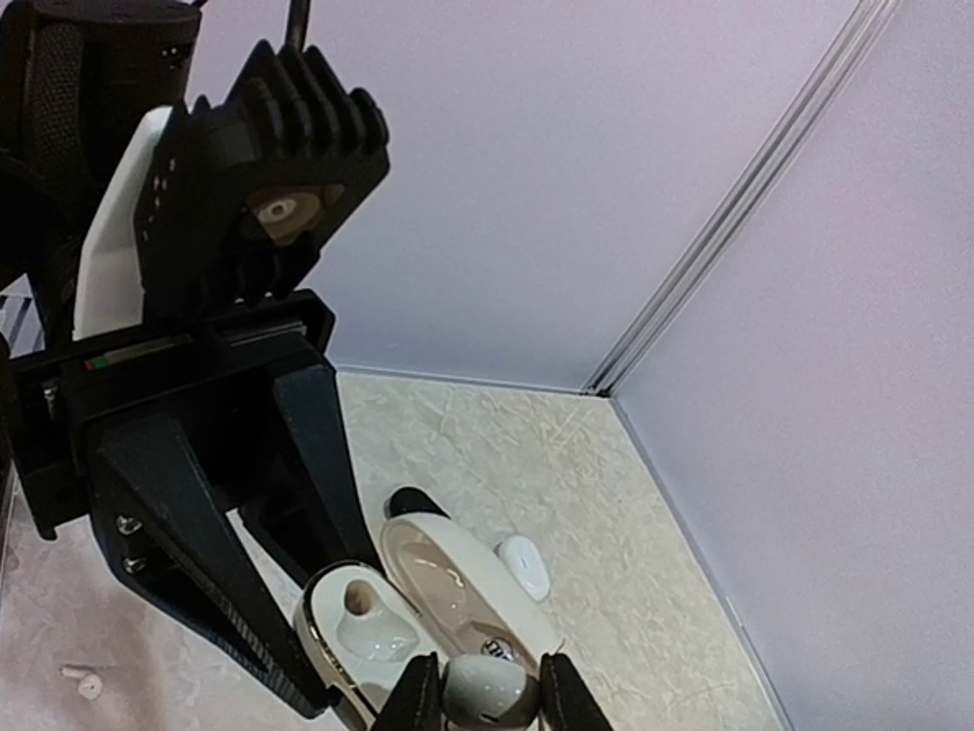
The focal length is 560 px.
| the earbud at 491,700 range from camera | 3.2 inches. |
